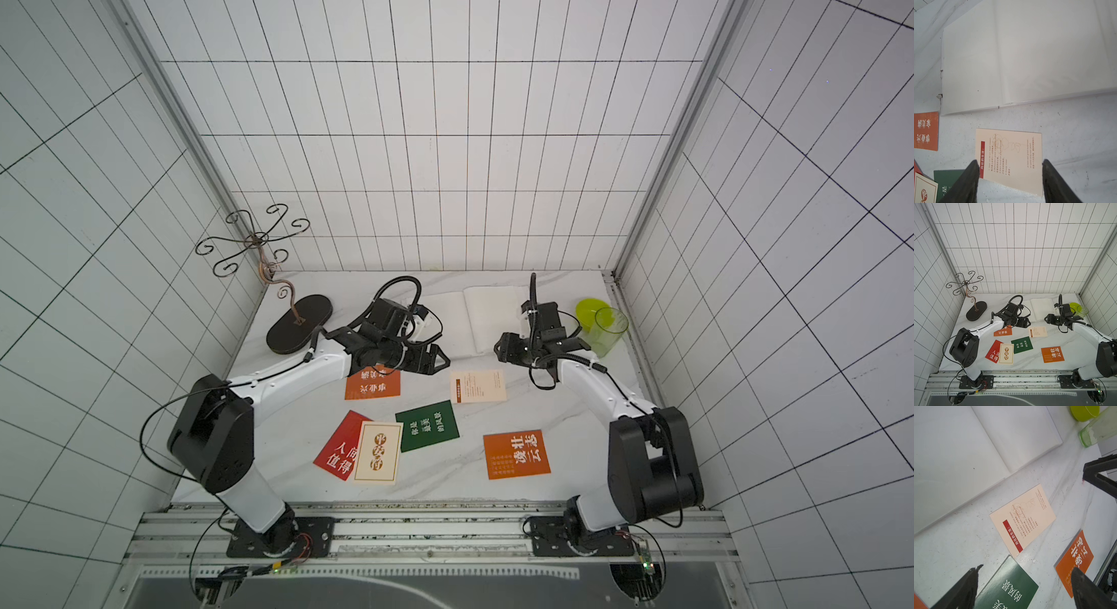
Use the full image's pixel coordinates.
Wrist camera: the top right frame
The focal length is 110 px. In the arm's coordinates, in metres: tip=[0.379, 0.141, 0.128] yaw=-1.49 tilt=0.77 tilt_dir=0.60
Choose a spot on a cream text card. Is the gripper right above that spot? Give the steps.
Cream text card: at (1010, 158)
Going straight down, the gripper lands at: (1038, 145)
Gap right in the picture ≈ -0.053 m
Gap up in the picture ≈ -0.026 m
Picture right, in the arm's axes = (cos(yaw), sin(yaw)) = (cos(-1.49), sin(-1.49)) = (0.081, -0.997)
Picture up, in the arm's axes = (-sin(yaw), cos(yaw)) = (0.997, 0.081)
Move = gap right × picture right + gap up × picture up = -0.053 × (0.081, -0.997) + (-0.026) × (0.997, 0.081) = (-0.030, 0.051) m
New position = tip + move = (0.379, 0.141) + (-0.030, 0.051) = (0.349, 0.192) m
Length of the move = √((-0.030)² + 0.051²) = 0.059 m
Lined up (within 0.02 m)? 0.059 ≥ 0.02, so no
